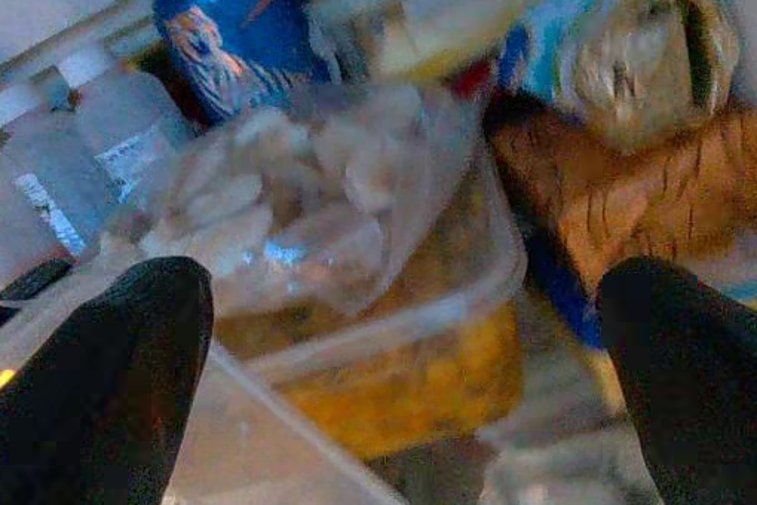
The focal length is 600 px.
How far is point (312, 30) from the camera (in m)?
0.241
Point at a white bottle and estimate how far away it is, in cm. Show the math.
Pixel: (57, 173)
Edge pixels: (16, 187), (85, 146)
Size in pixels = √((85 - 16)² + (187 - 146)²) = 80 px
Physical size ≈ 3.6 cm
Depth = focal length × physical size / size in pixels = 600 × 3.6 / 80 = 27.0 cm
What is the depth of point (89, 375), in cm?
6.4
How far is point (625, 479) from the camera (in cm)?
20.6
